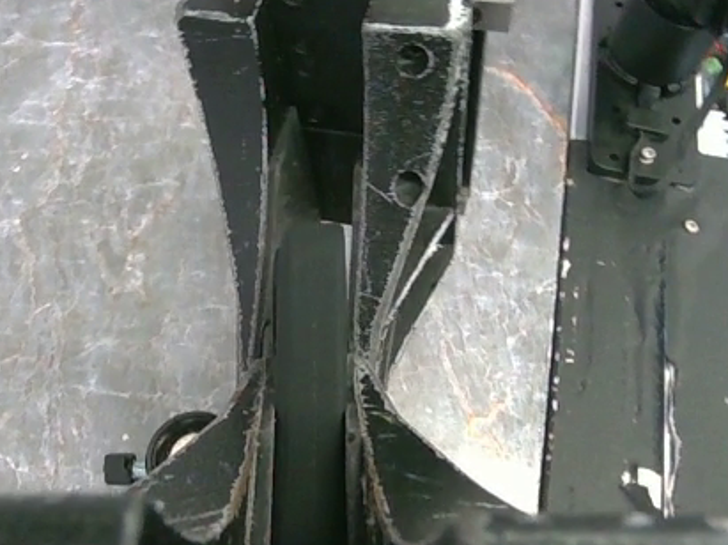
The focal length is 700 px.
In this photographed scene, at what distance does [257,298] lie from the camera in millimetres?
197

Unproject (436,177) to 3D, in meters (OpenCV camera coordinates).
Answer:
(0.019, -0.025, 0.184)

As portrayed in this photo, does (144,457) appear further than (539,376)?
No

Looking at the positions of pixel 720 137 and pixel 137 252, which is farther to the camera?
pixel 720 137

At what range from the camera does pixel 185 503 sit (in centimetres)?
7.4

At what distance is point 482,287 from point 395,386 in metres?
0.082

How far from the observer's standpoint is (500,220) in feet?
1.439

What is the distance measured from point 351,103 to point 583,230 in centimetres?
28.7

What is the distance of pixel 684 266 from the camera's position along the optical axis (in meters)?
0.430

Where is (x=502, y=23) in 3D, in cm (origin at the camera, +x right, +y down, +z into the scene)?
(3.1, -5.7, 16.1)

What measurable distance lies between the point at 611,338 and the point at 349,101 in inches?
10.85

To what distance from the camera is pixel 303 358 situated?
4.45 inches

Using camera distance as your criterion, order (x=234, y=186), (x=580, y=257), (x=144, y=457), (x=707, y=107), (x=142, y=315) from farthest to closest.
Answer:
(x=707, y=107) > (x=580, y=257) > (x=142, y=315) > (x=144, y=457) > (x=234, y=186)

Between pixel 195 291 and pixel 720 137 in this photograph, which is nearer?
pixel 195 291

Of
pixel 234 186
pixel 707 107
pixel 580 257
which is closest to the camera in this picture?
pixel 234 186

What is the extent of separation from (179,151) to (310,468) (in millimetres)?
371

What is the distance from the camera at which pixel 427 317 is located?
404 mm

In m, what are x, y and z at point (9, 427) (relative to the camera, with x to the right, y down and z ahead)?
(-0.188, 0.082, 0.354)

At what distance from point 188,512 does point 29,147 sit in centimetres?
42.6

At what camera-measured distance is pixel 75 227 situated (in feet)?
1.348

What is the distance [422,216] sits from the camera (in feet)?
0.621

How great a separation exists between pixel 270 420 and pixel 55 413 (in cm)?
29.8

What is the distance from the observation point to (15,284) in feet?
1.282
